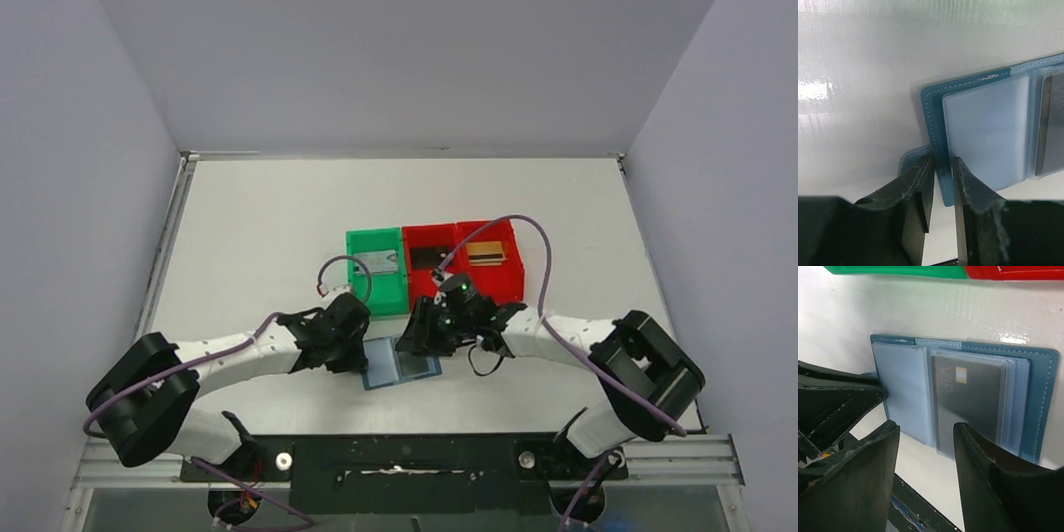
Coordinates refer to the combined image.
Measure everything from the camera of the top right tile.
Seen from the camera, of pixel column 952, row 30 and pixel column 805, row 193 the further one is pixel column 805, row 193.
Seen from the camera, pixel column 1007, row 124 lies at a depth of 15cm.
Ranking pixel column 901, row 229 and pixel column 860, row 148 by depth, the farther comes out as pixel column 860, row 148.
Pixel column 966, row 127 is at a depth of 14cm.
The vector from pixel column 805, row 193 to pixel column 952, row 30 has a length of 13cm.
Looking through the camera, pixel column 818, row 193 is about 14cm away.
